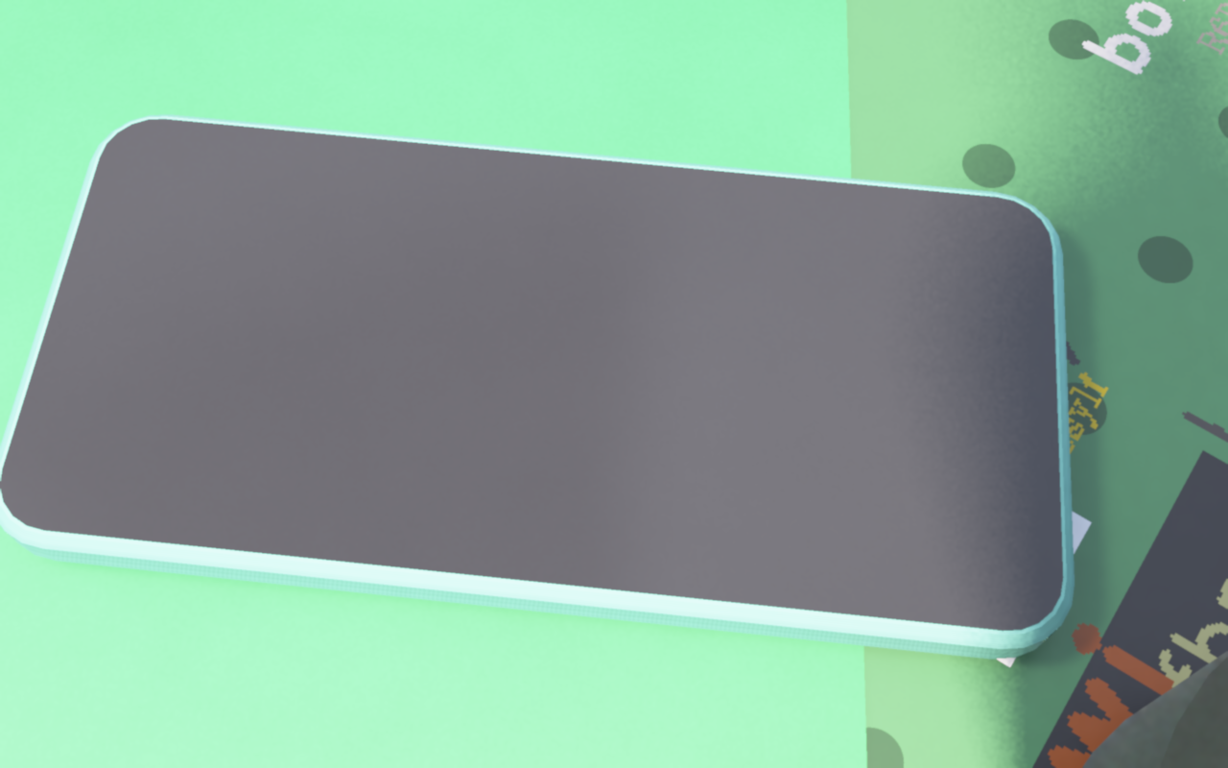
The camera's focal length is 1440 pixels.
Relative to the camera, the phone located at column 554, row 386 sits at a depth of 8 inches.
The spot at column 837, row 278 has a depth from the camera of 8 inches.
The depth at the spot at column 302, row 653 is 8 inches.
